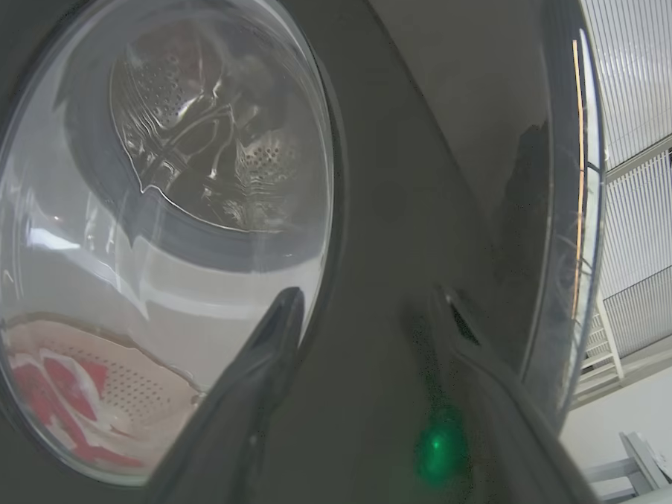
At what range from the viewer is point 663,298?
6.975 ft

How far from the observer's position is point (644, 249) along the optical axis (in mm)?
1874

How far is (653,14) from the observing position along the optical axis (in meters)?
1.219

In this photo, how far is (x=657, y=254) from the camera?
1902 millimetres

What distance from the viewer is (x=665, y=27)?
124.5 centimetres

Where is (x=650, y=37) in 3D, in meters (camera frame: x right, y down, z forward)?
(1.204, -0.829, 1.265)

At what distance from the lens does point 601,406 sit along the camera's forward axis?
7.571ft

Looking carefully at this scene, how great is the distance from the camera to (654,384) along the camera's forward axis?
7.190ft

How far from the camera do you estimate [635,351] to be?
2.425 m

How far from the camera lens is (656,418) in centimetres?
206.4
